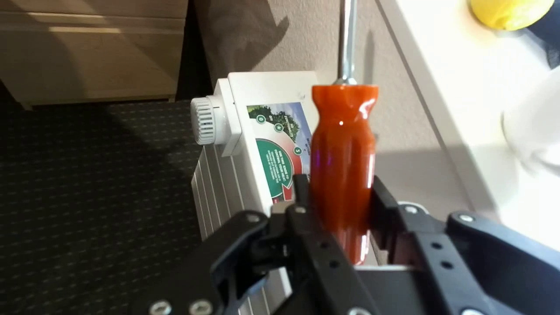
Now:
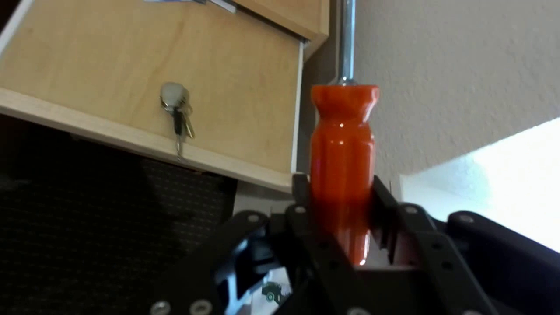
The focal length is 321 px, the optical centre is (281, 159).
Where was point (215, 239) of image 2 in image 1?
on the gripper
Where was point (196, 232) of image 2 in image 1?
[194, 157]
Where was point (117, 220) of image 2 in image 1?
[109, 171]
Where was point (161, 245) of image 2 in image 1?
[164, 180]
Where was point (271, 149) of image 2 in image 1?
out of view
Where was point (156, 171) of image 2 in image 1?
[127, 112]
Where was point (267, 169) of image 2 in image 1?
out of view
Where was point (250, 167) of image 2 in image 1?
out of view
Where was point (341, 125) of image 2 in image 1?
moved
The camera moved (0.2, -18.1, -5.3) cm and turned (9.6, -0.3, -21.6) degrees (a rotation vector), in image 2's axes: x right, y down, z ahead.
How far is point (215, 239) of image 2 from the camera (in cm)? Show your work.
In image 1: it moves with the camera, so can't triangulate
Estimated depth ≈ 10.6 cm
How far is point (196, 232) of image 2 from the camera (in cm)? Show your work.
In image 1: (194, 157)
Lens distortion: small
Without the rotation = (194, 157) rotated by (-9.6, 0.3, 21.6) degrees = (192, 178)
Shift in y = 178 − 232 = -54 px
Pixels from centre = 178 − 159 = 19 px
Depth = (focal length × move down − pixels from centre × move ahead) / shift = (321 × (-18.1) − 19 × (-5.3)) / (-54) = (-5810.1 − (-100.7)) / (-54) = -5709.4 / (-54) = 105.7 cm
